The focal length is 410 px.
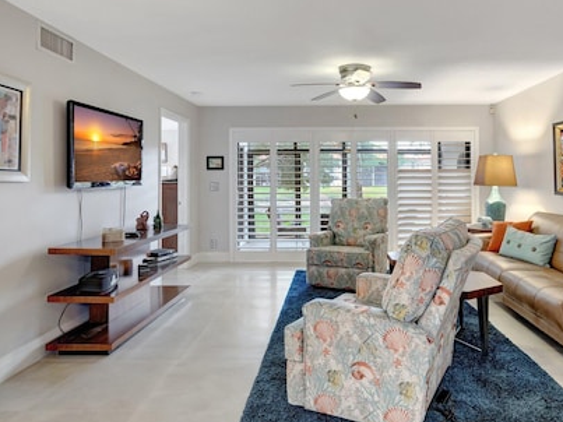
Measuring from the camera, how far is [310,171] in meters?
6.31

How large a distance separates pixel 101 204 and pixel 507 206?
16.9 ft

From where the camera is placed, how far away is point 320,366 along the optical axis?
228 centimetres

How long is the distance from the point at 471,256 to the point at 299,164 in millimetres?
4338

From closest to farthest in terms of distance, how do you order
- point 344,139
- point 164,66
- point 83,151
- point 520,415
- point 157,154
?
point 520,415
point 83,151
point 164,66
point 157,154
point 344,139

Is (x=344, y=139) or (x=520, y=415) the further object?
(x=344, y=139)

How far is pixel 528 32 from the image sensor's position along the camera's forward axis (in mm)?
2920

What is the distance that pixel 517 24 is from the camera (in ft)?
9.09

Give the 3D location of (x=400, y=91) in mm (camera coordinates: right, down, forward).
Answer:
(1560, -1564, 5042)

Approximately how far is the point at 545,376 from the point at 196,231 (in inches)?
202

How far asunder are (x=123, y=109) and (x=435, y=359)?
380cm

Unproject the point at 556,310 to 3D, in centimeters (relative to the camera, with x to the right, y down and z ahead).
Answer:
(194, 70, 268)

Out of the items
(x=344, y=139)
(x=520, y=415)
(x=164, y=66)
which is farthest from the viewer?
(x=344, y=139)

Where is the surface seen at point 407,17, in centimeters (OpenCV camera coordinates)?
(91, -139, 273)

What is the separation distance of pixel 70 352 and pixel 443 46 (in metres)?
3.91

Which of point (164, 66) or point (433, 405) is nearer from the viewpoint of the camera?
point (433, 405)

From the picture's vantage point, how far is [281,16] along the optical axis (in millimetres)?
2814

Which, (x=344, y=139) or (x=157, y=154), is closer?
(x=157, y=154)

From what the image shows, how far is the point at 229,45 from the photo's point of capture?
3517 mm

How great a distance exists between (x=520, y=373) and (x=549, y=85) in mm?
3409

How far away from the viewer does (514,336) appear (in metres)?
3.29

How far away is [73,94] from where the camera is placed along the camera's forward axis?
358cm

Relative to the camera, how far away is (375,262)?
479cm
